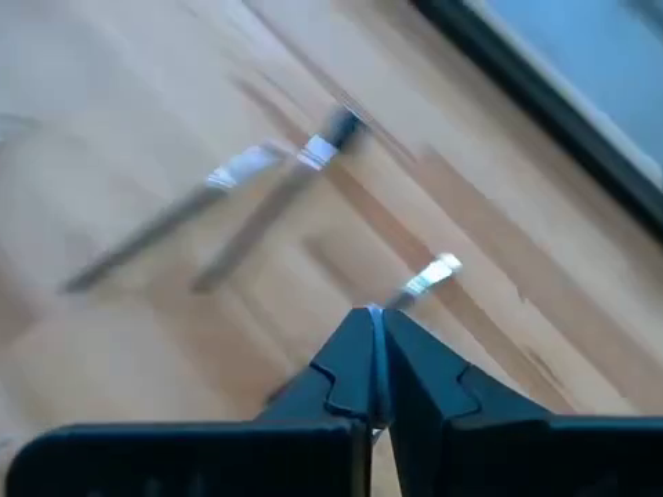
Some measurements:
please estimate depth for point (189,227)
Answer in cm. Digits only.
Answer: 28.0
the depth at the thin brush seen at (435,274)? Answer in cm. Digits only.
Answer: 28.6
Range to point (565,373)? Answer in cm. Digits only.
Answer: 27.8
